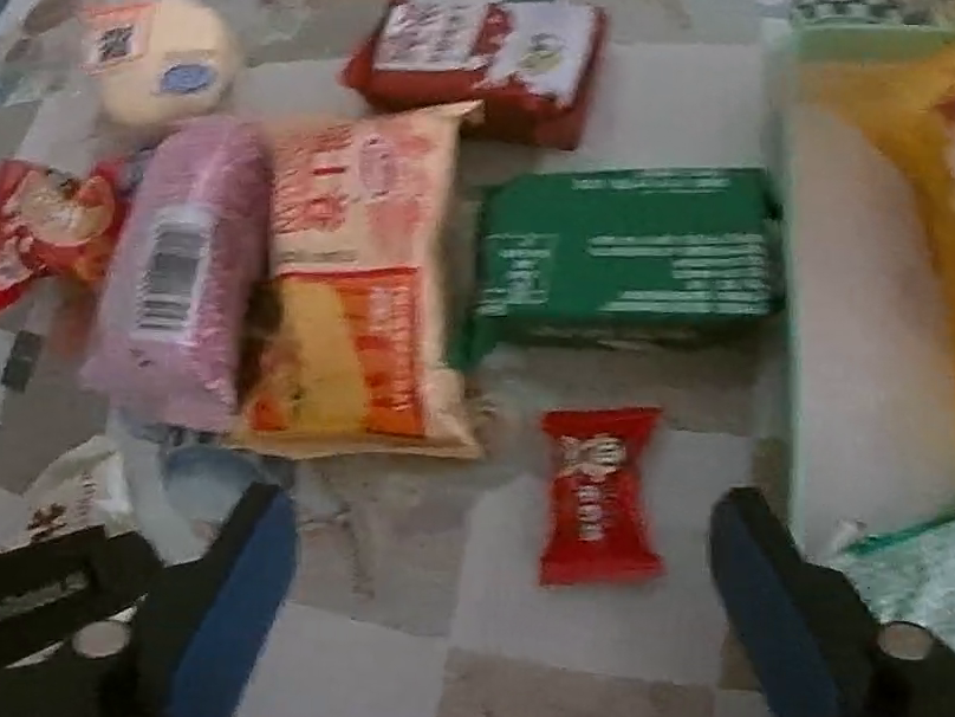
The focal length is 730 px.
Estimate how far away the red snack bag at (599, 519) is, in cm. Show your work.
Physical size ~ 4.0 cm
Edge pixels: (598, 411), (601, 580)
Size in the image = sqrt((601 - 598)**2 + (580 - 411)**2) = 169 px
Depth = focal length * physical size / size in the image = 730 * 4.0 / 169 = 17.3 cm
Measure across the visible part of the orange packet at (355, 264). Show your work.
Physical size ~ 8.7 cm
Edge pixels: (355, 121), (356, 451)
Size in the image = sqrt((356 - 355)**2 + (451 - 121)**2) = 330 px
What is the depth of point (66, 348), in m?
0.239
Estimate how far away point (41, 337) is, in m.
0.246
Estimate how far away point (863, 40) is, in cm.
16.8
